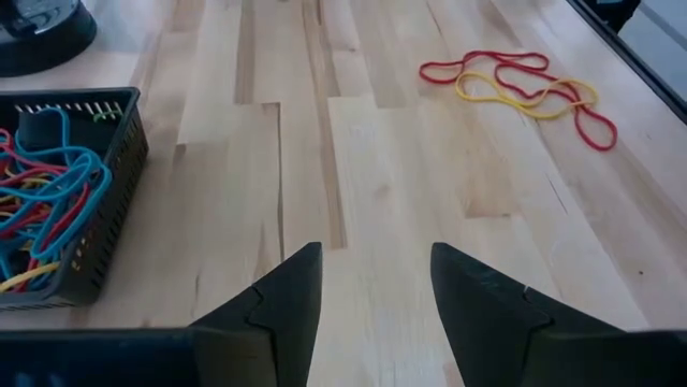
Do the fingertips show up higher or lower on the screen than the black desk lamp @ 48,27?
Lower
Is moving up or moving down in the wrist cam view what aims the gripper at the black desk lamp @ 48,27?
up
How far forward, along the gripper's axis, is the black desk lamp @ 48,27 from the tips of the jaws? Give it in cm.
27.2
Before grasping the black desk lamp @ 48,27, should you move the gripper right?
No
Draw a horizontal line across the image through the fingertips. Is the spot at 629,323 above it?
No
